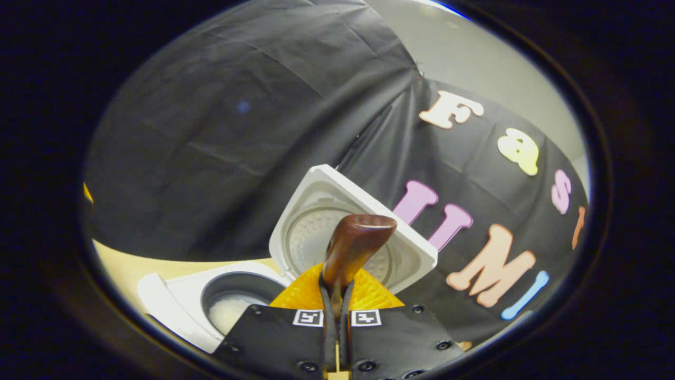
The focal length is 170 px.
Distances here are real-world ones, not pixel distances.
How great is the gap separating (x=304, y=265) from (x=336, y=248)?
23.1 centimetres

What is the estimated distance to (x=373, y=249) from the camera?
0.082 m

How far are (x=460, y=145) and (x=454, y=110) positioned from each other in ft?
0.940

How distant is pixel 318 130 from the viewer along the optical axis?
0.637 meters

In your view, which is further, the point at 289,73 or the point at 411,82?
the point at 411,82

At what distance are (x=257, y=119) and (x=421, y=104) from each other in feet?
2.789

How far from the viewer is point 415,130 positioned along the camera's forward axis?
2.346 ft

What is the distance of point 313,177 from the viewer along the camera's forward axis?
24.3 cm

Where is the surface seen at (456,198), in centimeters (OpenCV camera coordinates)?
(46.3, 1.7, 53.1)

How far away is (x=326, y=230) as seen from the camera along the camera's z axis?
0.823 ft

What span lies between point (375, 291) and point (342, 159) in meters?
0.723

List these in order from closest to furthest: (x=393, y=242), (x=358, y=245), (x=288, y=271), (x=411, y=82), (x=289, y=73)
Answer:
(x=358, y=245) → (x=393, y=242) → (x=288, y=271) → (x=289, y=73) → (x=411, y=82)

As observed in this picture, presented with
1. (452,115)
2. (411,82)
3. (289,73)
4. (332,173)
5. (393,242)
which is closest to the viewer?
(393,242)

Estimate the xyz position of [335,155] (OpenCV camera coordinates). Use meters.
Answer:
(-0.003, -0.195, 0.723)

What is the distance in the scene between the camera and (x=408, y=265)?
195 millimetres

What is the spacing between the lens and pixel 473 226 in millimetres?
462

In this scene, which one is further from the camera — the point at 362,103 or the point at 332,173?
the point at 362,103

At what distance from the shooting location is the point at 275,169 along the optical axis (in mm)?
605

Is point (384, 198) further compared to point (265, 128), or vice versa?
point (384, 198)

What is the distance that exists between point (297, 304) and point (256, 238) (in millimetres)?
705

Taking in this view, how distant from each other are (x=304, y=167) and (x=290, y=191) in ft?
0.397

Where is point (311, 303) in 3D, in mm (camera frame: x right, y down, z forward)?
(-13, 68, 74)

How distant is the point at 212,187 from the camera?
0.537 metres
